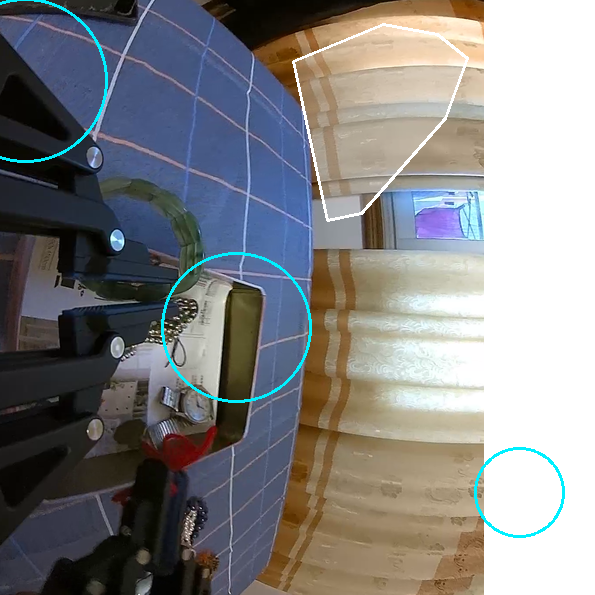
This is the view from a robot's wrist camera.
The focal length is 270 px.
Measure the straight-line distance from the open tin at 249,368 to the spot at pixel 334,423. 0.641 m
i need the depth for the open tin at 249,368 0.243 m
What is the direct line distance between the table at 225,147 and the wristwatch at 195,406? 0.258 m
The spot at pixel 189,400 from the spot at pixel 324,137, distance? 0.730 m
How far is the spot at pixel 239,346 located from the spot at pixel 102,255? 0.194 m
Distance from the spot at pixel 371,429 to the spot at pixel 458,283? 0.476 m
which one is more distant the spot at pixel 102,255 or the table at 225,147 the table at 225,147
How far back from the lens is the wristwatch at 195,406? 0.225 m
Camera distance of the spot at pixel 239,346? 0.254 m
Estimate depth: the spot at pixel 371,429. 0.654 m
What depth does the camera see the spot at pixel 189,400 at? 0.223 m
